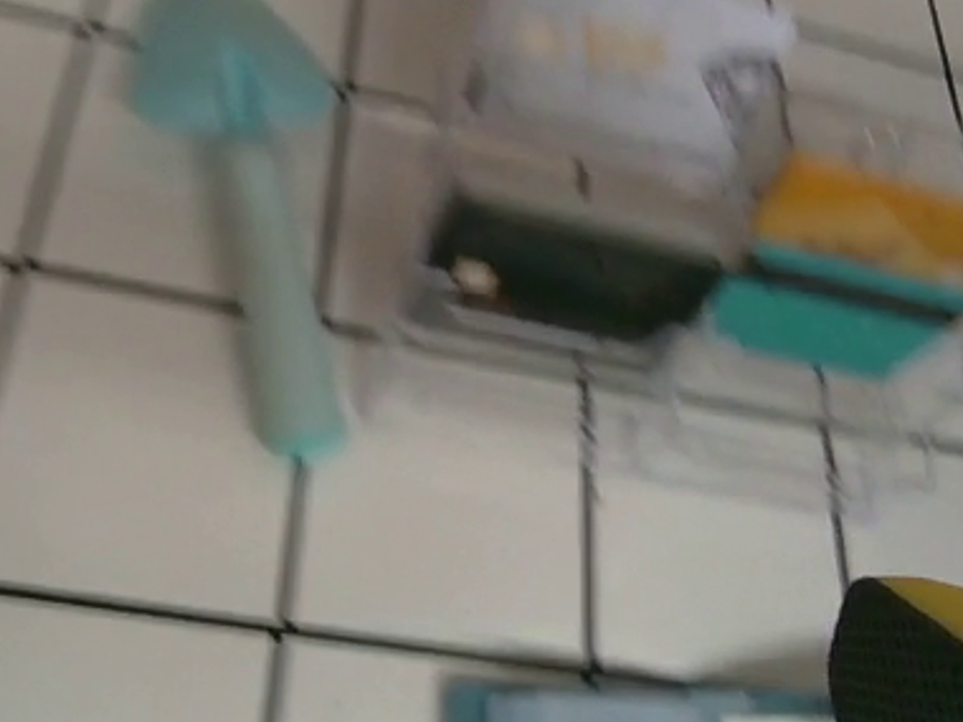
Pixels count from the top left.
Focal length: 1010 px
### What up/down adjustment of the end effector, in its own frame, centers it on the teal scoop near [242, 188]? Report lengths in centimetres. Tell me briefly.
Go 5.5 centimetres down.

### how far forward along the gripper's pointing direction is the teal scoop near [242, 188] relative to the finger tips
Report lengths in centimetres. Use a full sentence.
The along-axis distance from the fingertips to the teal scoop near [242, 188] works out to 24.0 centimetres.

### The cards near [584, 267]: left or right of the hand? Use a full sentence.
To bring the tool in line with the cards near [584, 267], nudge it right.

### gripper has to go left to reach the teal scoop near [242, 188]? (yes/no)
Yes.

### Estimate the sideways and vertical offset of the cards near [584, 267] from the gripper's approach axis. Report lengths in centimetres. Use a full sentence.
It's 6.8 centimetres right and 6.5 centimetres down in the gripper's frame.

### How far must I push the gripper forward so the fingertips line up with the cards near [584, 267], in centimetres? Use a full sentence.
Along where the gripper points, the separation between its tips and the cards near [584, 267] is 20.3 centimetres.

